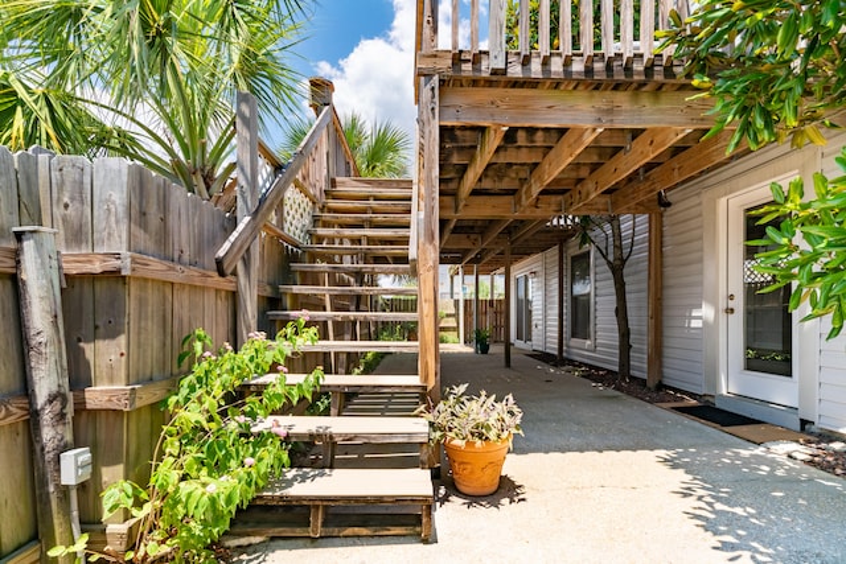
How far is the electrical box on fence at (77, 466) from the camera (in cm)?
150.3
